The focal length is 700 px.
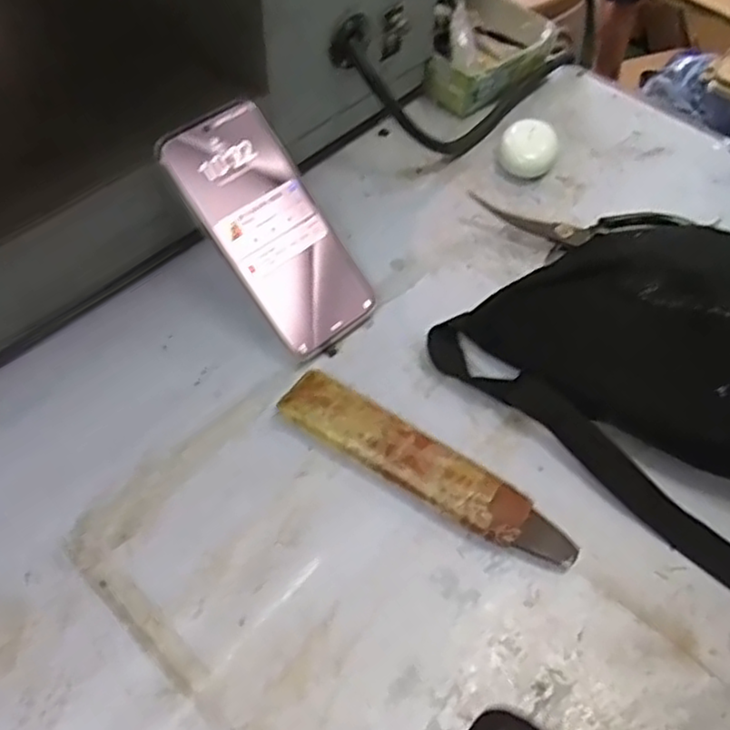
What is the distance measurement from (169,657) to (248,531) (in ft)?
0.249

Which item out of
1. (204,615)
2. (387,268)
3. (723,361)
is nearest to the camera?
(204,615)

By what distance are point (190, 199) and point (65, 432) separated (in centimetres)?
16.6

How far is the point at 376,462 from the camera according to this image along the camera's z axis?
1.343 feet

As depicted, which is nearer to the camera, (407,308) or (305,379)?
(305,379)

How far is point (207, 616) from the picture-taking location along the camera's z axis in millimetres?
369

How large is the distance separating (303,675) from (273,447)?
133mm

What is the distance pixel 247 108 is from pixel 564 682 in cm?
38.5

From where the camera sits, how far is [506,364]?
0.460 meters

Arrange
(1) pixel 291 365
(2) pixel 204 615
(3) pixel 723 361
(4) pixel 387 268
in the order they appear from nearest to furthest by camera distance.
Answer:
1. (2) pixel 204 615
2. (3) pixel 723 361
3. (1) pixel 291 365
4. (4) pixel 387 268

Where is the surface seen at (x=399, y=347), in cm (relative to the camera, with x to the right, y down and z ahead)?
(2.3, -1.2, 47.5)

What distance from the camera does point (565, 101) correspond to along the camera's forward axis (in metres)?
0.638

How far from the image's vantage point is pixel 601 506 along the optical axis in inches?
16.07

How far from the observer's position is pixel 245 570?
38.5 centimetres

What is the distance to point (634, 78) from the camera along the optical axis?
6.284 feet

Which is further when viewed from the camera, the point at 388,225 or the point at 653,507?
the point at 388,225

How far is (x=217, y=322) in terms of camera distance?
473 millimetres

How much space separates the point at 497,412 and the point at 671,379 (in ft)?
0.344

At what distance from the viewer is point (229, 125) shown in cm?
45.1

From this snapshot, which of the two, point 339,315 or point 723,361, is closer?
point 723,361

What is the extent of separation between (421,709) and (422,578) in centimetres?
6.4

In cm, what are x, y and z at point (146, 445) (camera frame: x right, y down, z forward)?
(-13.4, 4.9, 43.2)

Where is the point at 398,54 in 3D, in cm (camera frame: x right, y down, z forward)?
(2.7, -25.0, 56.6)
